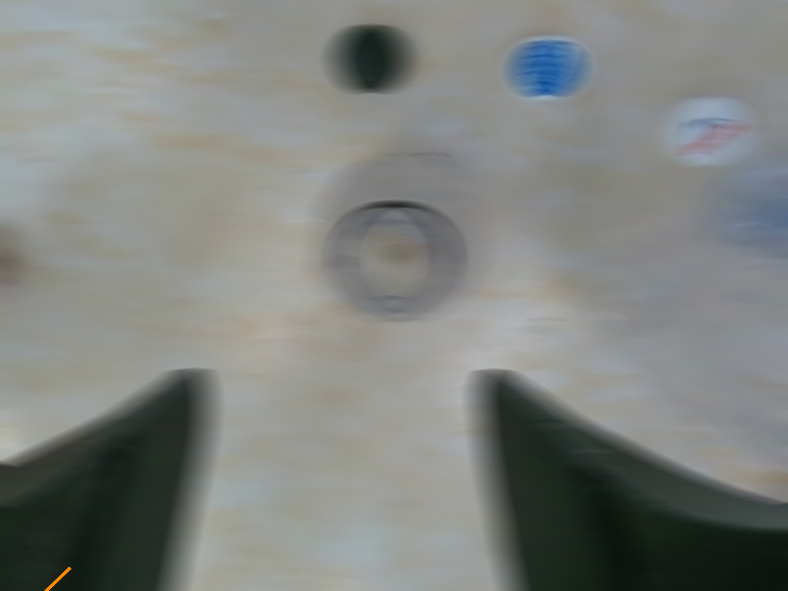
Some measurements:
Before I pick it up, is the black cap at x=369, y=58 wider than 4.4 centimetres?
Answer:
Nope
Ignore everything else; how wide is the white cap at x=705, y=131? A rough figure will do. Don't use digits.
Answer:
Three centimetres
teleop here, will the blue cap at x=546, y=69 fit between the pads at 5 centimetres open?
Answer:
Yep
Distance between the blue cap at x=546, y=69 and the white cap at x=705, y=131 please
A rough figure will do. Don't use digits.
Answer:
Eight centimetres
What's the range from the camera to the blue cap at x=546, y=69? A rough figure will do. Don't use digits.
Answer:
Twenty-six centimetres
